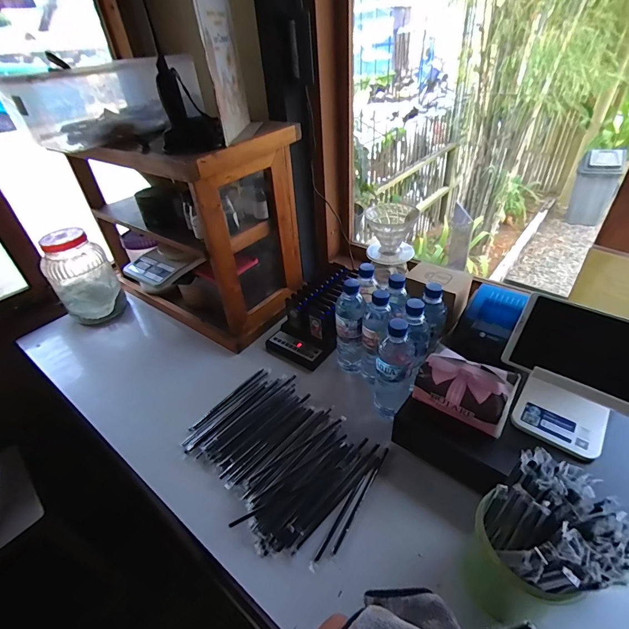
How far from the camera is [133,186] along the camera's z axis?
3.470ft

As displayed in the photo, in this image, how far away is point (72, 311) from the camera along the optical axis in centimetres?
94.1

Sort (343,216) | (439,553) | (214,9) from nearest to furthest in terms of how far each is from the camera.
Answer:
(439,553)
(214,9)
(343,216)

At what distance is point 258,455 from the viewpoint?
64.3cm

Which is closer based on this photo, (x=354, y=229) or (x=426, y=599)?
(x=426, y=599)

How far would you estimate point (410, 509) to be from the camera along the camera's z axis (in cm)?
57.3

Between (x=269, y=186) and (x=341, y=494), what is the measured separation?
639 mm

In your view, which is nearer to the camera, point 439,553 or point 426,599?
point 426,599

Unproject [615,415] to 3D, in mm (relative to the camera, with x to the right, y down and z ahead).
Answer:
(475, 160, 561)

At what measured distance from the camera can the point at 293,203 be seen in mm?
878

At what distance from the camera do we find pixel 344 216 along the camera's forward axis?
40.67 inches

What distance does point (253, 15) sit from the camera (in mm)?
714

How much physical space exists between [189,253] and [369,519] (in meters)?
0.696

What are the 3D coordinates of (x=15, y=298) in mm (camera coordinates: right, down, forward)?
(-798, -44, 949)

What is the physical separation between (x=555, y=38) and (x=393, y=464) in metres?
2.559

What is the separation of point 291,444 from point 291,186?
0.581 meters

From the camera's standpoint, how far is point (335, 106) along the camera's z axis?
84.8 cm

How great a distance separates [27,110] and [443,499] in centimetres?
103.8

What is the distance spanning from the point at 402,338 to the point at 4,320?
1004 millimetres

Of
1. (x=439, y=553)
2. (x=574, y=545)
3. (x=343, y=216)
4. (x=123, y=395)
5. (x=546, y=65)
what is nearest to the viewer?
(x=574, y=545)

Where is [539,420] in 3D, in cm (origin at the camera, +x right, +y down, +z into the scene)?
(35.7, 16.8, 56.6)

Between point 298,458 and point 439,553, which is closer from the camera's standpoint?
point 439,553

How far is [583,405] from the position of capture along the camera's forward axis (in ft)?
1.912
